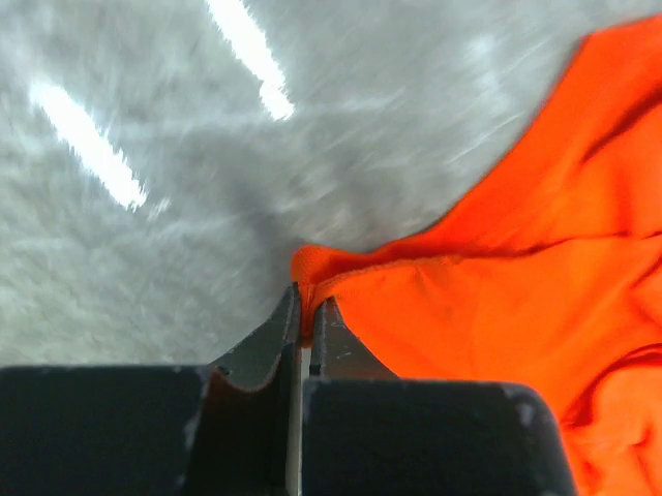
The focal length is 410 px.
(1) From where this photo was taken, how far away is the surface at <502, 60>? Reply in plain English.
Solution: The z-distance from the camera to the surface at <502, 60> is 16.6 cm.
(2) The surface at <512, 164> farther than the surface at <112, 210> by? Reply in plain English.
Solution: Along the optical axis, the surface at <512, 164> is offset behind the surface at <112, 210> by 3.3 cm.
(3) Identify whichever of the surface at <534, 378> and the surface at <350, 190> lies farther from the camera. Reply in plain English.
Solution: Comparing how far the surface at <534, 378> and the surface at <350, 190> are from the camera, the farther is the surface at <534, 378>.
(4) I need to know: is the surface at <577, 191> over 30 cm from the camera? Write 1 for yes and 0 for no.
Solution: 0
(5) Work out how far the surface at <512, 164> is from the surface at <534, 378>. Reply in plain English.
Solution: The Euclidean distance from the surface at <512, 164> to the surface at <534, 378> measures 12.1 cm.
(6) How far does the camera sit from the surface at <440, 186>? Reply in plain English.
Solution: The surface at <440, 186> sits 17.8 cm from the camera.
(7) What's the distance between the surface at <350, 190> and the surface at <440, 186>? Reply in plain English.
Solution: Between the surface at <350, 190> and the surface at <440, 186>, the distance is 4.1 cm.
